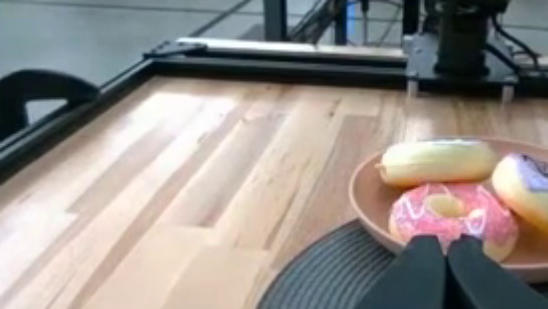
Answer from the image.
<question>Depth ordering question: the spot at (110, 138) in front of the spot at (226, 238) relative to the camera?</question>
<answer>No.</answer>
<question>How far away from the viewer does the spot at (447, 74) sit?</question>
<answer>71.3 cm.</answer>
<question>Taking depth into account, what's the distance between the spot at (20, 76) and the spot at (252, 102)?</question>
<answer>22.0 cm.</answer>
